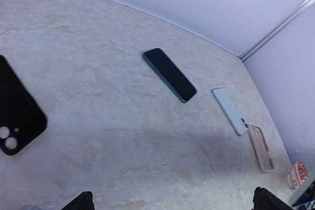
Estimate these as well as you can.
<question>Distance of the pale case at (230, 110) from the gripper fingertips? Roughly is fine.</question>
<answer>Approx. 45 cm</answer>
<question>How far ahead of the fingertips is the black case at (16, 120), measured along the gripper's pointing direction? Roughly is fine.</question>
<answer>Approx. 10 cm</answer>
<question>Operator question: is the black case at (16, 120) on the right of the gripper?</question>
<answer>No</answer>
